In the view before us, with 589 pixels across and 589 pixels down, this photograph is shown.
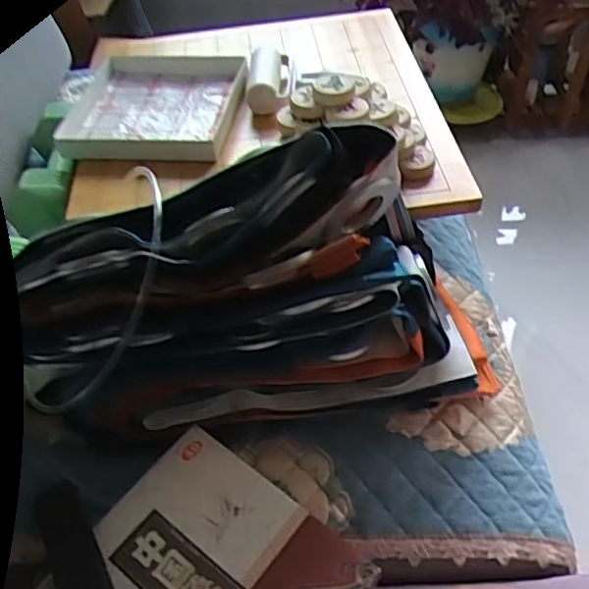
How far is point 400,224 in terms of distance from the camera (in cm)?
60.5

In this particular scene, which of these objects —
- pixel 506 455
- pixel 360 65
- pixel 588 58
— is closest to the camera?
pixel 506 455

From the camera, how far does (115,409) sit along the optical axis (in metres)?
0.541

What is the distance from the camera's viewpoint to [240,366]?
0.537 meters

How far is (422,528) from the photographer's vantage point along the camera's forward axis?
1.788 feet

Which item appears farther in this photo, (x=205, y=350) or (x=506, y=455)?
(x=506, y=455)

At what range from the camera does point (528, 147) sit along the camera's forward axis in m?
1.732

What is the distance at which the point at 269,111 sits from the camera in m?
0.778

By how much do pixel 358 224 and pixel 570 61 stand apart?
147.3cm

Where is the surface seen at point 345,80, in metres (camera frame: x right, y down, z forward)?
(0.053, -0.224, 0.654)

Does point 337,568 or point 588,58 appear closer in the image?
point 337,568

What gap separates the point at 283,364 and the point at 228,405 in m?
0.064

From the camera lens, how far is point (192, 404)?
1.806ft

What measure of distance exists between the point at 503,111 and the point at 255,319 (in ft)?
4.585

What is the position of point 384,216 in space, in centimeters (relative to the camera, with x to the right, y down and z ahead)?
(8.2, -7.1, 57.1)

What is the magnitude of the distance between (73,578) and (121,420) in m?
0.133

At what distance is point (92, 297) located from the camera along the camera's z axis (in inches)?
19.98

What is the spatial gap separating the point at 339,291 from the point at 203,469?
193 millimetres

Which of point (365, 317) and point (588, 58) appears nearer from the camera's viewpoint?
point (365, 317)

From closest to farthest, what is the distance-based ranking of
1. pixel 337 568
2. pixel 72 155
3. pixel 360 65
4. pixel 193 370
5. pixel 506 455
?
pixel 337 568 → pixel 193 370 → pixel 506 455 → pixel 72 155 → pixel 360 65

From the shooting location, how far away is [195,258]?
491 millimetres

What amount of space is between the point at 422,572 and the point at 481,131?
137.4 cm

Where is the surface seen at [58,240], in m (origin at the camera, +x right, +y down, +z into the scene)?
(-0.192, -0.044, 0.510)
